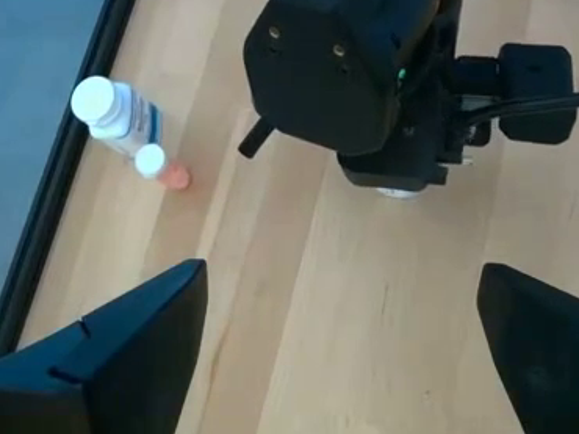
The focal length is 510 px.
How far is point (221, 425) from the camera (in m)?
0.41
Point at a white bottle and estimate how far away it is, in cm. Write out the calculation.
Position in the image: (122, 118)
Edge pixels: (98, 139), (135, 92)
Size in pixels = sqrt((135 - 98)^2 + (139 - 92)^2) = 60 px
Actual size: about 5.0 cm
Distance = focal length * actual size / size in pixels = 510 * 5.0 / 60 = 42.5 cm
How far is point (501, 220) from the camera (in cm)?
40.2
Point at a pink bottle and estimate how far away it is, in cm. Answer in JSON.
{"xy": [163, 169], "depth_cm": 41.2}
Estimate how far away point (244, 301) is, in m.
0.43
